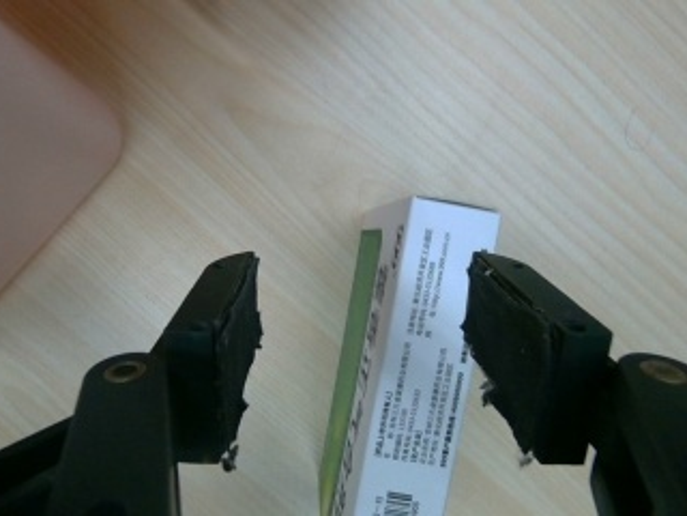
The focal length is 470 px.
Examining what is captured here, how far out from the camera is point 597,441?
73 mm

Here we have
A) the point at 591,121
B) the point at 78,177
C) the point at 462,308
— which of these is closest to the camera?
the point at 462,308

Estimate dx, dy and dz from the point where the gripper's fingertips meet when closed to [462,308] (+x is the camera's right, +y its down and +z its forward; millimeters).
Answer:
(33, 9, 32)

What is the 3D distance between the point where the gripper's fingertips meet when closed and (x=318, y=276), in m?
0.122

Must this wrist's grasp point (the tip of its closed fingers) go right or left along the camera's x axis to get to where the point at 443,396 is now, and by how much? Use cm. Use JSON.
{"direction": "right", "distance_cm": 2.7}

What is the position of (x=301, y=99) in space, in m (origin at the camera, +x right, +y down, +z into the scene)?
(-0.021, -0.077, 0.228)

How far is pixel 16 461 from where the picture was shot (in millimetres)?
58

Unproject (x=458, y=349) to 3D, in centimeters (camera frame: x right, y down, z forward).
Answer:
(3.5, 2.8, 14.5)

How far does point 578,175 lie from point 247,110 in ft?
0.559

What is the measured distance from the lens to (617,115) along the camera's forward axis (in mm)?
244

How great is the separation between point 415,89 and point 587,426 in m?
0.193

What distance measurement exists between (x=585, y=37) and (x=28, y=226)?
0.277 m

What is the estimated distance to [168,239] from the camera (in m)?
0.225

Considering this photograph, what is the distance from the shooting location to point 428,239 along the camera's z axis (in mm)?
143

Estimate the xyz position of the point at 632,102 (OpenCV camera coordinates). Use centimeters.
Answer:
(14.8, -8.0, 24.5)

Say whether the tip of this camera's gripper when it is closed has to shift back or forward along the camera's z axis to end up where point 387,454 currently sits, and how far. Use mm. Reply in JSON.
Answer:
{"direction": "forward", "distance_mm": 33}

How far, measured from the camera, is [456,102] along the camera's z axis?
0.236 m

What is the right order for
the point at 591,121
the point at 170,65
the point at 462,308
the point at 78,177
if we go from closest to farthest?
the point at 462,308
the point at 78,177
the point at 170,65
the point at 591,121

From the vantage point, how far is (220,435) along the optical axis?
0.075 m

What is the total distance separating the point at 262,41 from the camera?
22.5cm

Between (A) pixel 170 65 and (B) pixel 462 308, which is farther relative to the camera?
(A) pixel 170 65

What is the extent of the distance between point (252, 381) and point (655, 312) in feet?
0.699

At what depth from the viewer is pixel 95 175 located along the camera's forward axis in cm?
20.8

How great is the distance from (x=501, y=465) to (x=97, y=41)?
29.5cm

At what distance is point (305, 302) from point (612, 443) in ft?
0.574

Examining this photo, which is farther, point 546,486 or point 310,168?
point 546,486

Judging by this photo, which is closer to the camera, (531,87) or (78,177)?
(78,177)
